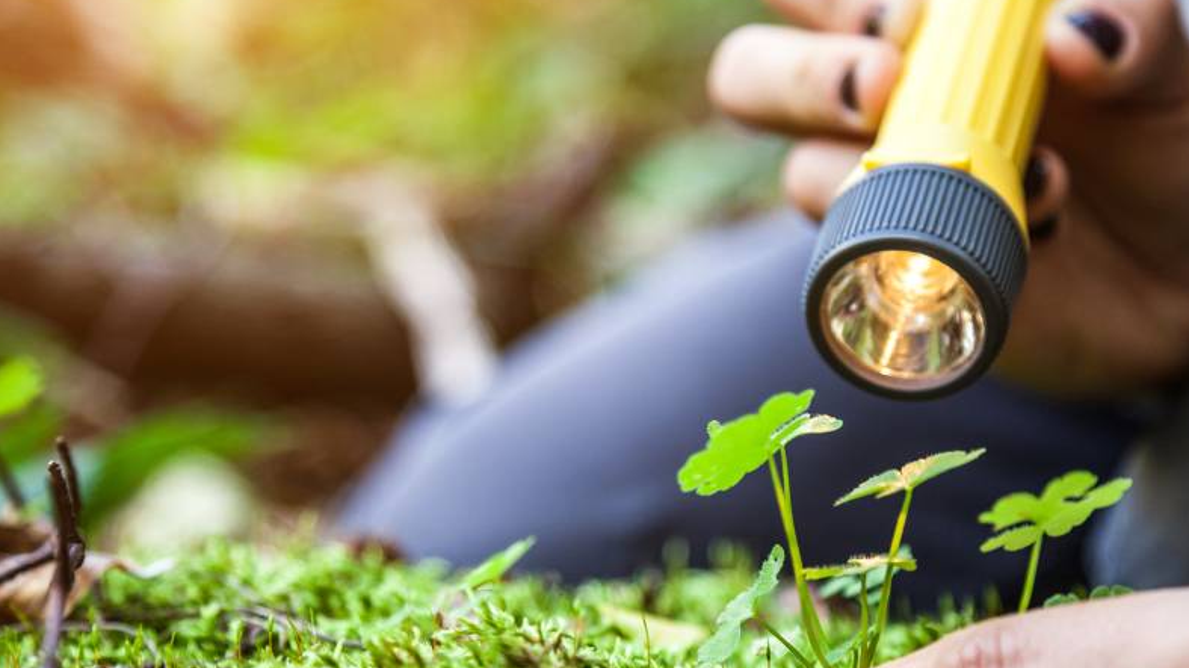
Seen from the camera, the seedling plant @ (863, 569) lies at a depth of 31 cm.
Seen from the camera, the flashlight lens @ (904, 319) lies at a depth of 37 cm.
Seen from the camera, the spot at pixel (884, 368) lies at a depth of 36 cm.
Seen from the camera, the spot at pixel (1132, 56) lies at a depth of 47 cm.
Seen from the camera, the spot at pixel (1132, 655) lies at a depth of 29 cm.
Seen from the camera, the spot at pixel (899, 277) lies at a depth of 36 cm.
